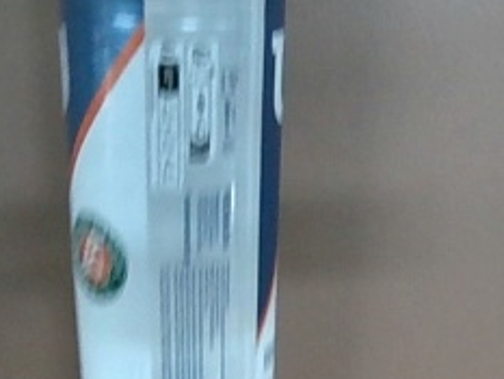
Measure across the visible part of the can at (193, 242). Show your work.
Actual size ~ 6.9 cm
Edge pixels: (70, 242), (277, 242)
Apparent size = 277 - 70 = 207 px
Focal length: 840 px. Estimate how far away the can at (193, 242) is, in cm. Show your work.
Distance from the camera = focal length * actual size / apparent size = 840 * 6.9 / 207 = 28.0 cm
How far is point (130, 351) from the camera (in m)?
0.280
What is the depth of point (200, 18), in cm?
24.2
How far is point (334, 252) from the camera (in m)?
0.346
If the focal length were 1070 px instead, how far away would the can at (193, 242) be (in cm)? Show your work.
Distance from the camera = focal length * actual size / apparent size = 1070 * 6.9 / 207 = 35.7 cm
